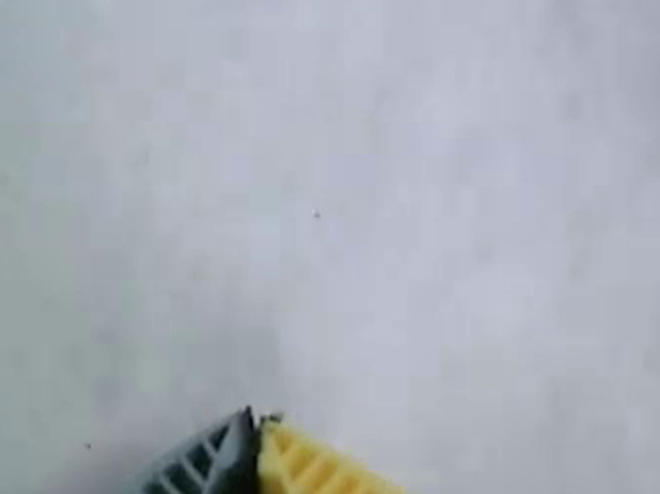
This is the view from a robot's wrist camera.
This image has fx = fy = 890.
depth reading for pixel 583,429 (cm): 14.9
viewer distance to pixel 301,398 (cm): 15.0
pixel 583,429–pixel 534,261 distance (cm): 3.0
